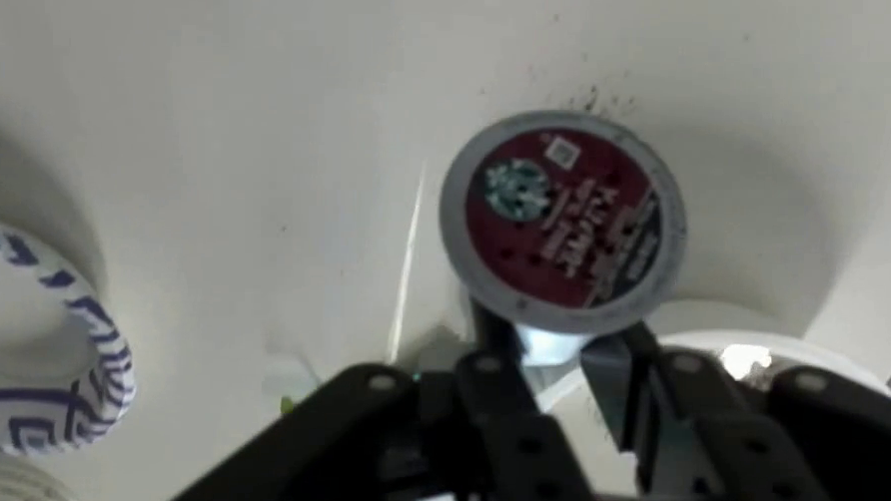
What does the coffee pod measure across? 4.6cm.
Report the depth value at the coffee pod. 13.8cm.
